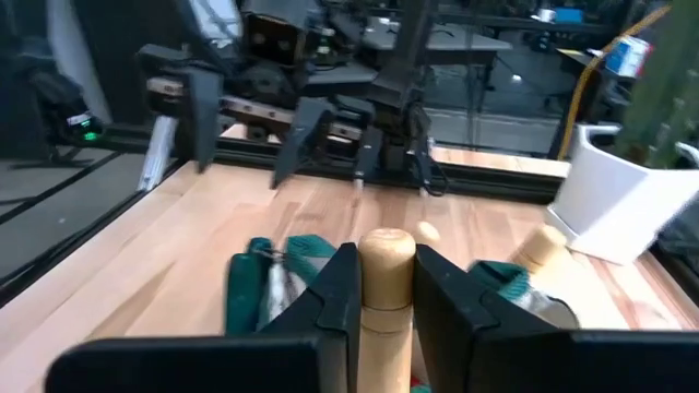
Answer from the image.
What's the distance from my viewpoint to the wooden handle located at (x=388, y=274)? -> 9.5 cm
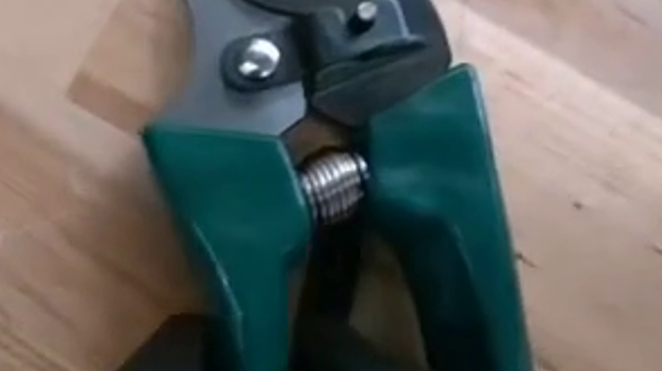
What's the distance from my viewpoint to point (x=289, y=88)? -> 10.7 cm
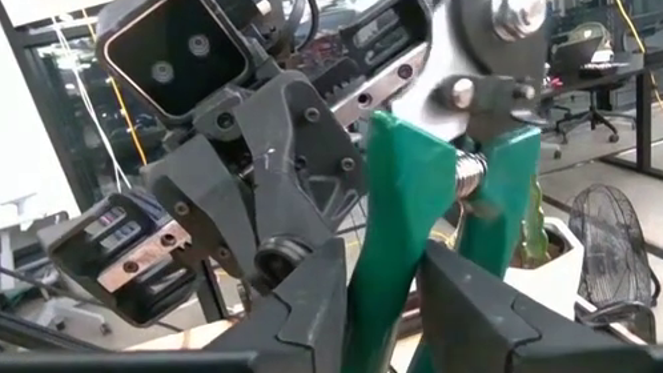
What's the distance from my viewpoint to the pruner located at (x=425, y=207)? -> 9.6 cm
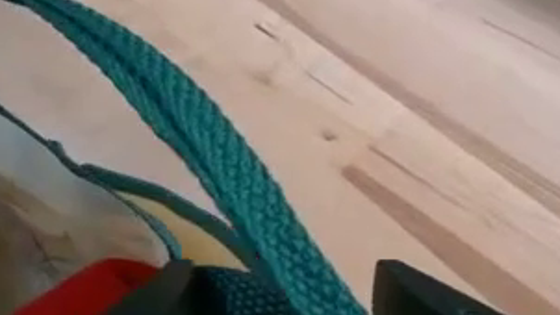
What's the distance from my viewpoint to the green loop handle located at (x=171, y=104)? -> 9.9 cm
